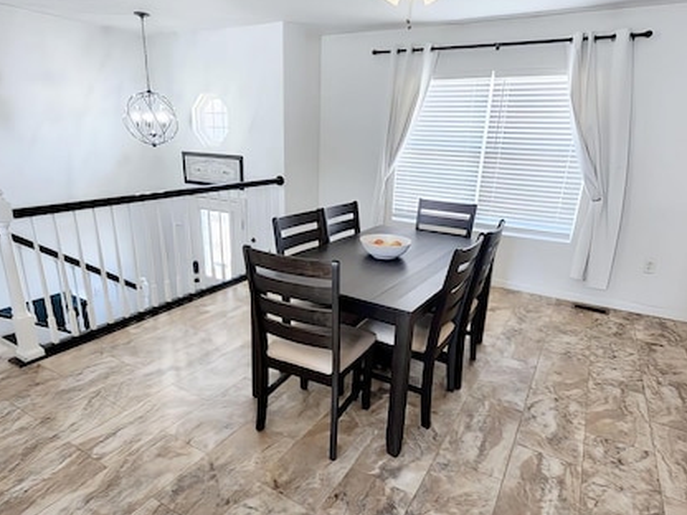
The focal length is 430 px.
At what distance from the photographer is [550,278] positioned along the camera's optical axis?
161 inches

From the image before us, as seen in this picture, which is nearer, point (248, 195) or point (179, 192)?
point (179, 192)

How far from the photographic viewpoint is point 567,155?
12.6ft

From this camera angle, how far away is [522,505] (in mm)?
1767

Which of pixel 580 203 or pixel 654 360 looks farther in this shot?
pixel 580 203

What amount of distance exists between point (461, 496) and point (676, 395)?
1.69 meters

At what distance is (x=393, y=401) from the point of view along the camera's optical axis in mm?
1949

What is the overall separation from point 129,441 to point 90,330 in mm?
1273

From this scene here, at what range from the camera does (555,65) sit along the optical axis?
3721 millimetres

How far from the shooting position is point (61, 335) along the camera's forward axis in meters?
3.23

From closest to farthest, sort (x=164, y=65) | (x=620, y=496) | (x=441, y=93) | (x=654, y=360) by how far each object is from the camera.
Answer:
1. (x=620, y=496)
2. (x=654, y=360)
3. (x=441, y=93)
4. (x=164, y=65)

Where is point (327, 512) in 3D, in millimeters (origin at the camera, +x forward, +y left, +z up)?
(1683, 66, -1024)

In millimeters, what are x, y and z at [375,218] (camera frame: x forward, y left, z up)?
(4703, -334, 404)

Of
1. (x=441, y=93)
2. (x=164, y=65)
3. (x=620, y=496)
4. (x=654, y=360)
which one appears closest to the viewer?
(x=620, y=496)

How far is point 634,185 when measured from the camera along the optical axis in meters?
3.61

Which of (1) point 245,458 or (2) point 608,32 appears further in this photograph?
(2) point 608,32

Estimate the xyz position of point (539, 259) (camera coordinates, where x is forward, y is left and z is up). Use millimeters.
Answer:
(4105, -1815, -35)

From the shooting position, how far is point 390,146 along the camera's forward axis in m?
4.43

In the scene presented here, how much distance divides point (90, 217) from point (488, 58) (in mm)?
4460

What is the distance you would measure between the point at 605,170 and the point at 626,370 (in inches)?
64.5

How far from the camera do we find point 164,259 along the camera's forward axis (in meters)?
3.41

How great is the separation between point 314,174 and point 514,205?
2.17 m

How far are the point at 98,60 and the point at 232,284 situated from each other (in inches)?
120
